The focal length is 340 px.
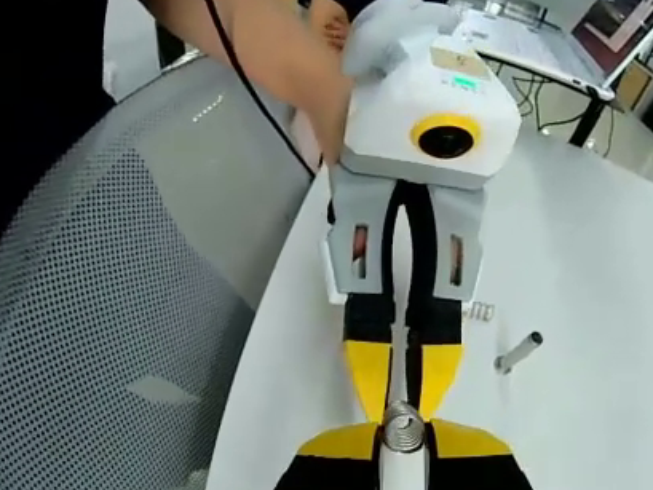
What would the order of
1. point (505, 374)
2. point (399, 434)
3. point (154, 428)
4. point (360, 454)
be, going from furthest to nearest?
point (505, 374) → point (154, 428) → point (399, 434) → point (360, 454)

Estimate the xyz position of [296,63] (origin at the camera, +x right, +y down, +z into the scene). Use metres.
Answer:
(-0.025, -0.120, 0.201)

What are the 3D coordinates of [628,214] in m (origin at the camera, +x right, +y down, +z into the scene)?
(0.482, -0.065, 0.387)

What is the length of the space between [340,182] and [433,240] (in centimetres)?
5.5

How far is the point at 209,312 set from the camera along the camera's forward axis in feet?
0.86

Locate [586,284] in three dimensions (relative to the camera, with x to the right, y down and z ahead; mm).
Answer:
(288, 40, 295)

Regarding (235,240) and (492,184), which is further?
(492,184)

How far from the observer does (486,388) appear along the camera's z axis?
9.04 inches

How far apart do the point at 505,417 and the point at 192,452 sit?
252 millimetres

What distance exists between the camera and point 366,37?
0.12 meters

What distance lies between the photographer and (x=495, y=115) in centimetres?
10.7

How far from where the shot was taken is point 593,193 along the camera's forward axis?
0.41 m

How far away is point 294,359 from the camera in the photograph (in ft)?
0.81

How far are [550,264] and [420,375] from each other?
26.5cm

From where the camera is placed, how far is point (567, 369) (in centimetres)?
23.4

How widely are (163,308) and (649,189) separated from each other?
821mm

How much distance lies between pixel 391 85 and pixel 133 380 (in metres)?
0.23

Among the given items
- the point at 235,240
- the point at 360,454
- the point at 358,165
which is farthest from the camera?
the point at 235,240

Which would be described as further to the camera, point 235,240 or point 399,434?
point 235,240

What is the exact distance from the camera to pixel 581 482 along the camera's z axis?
164 millimetres

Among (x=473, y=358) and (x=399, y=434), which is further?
(x=473, y=358)

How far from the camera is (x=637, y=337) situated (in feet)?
0.82

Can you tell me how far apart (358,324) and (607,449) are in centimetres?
26.9
